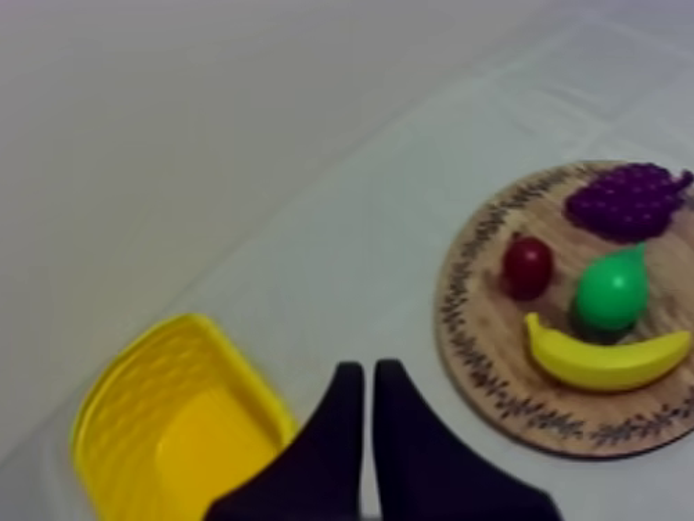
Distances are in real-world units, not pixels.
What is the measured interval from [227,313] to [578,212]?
1.371 ft

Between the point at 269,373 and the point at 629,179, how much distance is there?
427 mm

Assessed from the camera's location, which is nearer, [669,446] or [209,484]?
[669,446]

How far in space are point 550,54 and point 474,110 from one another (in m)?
0.170

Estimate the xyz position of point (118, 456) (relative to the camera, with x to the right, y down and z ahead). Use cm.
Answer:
(-23.6, 20.0, 48.8)

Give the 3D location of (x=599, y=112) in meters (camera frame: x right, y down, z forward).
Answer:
(0.327, -0.193, 0.624)

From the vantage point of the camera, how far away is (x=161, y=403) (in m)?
0.539

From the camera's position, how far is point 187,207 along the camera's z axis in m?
0.632

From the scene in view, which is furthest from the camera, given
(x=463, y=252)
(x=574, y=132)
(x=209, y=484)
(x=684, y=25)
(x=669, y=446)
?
(x=684, y=25)

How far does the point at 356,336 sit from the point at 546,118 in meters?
0.375

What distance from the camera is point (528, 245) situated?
1.595 feet

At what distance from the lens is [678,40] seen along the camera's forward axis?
65.7 centimetres

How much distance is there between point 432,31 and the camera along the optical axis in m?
0.695

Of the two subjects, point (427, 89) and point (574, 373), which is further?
point (427, 89)

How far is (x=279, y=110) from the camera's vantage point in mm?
638

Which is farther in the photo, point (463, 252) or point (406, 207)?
point (406, 207)

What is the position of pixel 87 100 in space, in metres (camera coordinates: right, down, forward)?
(-0.278, -0.171, 0.508)

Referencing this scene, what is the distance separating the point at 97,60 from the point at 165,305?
1.071 ft

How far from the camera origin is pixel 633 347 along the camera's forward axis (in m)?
0.401

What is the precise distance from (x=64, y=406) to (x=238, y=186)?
382 millimetres

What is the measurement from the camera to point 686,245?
0.467 meters

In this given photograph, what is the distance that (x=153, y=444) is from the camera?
0.534 metres

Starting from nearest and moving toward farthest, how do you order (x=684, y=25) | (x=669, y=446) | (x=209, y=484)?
(x=669, y=446)
(x=209, y=484)
(x=684, y=25)
